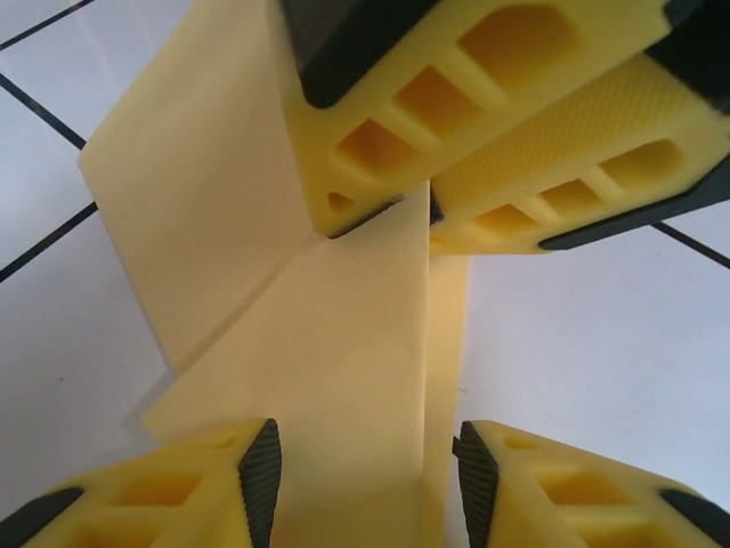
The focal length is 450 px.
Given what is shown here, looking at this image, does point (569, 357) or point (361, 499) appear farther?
point (569, 357)

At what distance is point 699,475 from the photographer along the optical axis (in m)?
0.11

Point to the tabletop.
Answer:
[593,332]

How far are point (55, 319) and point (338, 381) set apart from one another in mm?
92

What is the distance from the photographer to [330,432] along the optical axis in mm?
101

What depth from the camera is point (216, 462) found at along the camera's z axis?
0.236 feet

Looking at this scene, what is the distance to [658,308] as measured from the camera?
0.14 m

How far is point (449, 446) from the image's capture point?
116 millimetres

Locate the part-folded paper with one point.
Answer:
(332,343)

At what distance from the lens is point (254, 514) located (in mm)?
77

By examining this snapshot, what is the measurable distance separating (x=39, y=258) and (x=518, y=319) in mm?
150

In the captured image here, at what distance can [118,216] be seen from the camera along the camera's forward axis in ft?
0.49

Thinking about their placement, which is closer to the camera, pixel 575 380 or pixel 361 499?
pixel 361 499

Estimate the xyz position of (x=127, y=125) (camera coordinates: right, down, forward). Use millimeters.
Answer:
(-85, -55, 161)

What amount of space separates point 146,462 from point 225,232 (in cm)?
7.8

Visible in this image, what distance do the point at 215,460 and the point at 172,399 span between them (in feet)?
0.17

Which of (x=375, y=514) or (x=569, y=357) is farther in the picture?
(x=569, y=357)

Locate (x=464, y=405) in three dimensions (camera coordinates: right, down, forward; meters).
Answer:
(0.027, 0.035, 0.121)

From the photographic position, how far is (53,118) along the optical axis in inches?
6.71
